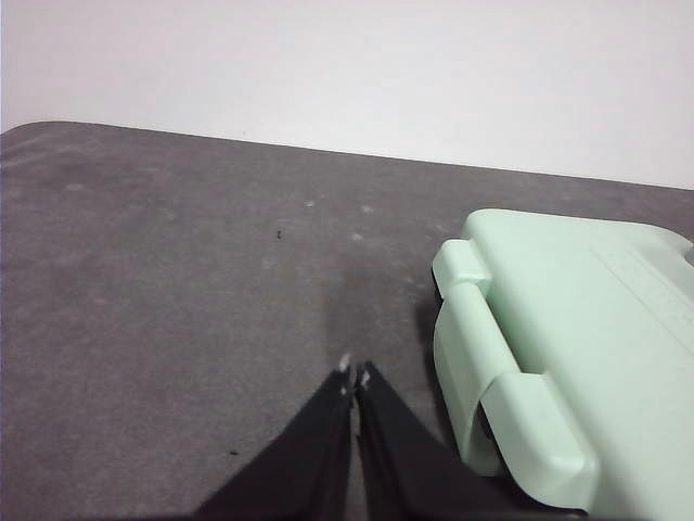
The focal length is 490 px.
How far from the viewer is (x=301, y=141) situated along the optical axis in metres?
0.707

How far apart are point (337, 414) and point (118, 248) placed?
0.371 m

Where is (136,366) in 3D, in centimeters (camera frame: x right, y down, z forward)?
(-13.1, 6.3, 29.6)

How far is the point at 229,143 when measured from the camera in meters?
0.678

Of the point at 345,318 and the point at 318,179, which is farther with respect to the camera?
the point at 318,179

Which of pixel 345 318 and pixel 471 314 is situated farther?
pixel 345 318

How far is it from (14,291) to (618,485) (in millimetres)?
372

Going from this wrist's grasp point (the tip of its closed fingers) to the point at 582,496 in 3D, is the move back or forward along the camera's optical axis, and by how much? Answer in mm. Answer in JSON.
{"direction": "forward", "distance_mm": 54}

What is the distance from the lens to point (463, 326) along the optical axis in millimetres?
261

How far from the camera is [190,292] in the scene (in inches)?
14.49

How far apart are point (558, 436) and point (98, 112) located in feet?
2.280

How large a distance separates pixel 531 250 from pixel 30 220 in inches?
16.04

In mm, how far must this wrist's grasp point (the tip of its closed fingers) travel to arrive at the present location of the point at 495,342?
136

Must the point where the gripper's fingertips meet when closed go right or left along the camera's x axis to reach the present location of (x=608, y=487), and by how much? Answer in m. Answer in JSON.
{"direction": "right", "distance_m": 0.086}

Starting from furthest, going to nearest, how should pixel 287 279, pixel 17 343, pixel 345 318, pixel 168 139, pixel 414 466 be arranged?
pixel 168 139 > pixel 287 279 > pixel 345 318 > pixel 17 343 > pixel 414 466

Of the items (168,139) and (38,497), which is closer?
(38,497)

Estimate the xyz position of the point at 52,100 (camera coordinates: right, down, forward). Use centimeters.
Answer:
(-40.2, -21.4, 65.7)

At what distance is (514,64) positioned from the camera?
2.201ft

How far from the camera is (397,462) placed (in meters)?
0.076

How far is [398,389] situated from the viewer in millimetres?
310

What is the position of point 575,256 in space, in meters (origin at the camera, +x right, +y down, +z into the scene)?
(0.135, -0.003, 0.304)

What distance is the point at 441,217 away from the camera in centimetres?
55.6

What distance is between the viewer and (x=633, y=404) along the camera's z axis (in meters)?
0.194

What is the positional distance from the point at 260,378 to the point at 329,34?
49.5 centimetres

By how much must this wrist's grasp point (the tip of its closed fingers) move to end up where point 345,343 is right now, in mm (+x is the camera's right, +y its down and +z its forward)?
(-8, 28, 218)

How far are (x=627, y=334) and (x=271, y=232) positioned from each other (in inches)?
12.58

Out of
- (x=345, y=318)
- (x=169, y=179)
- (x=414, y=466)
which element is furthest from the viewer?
(x=169, y=179)
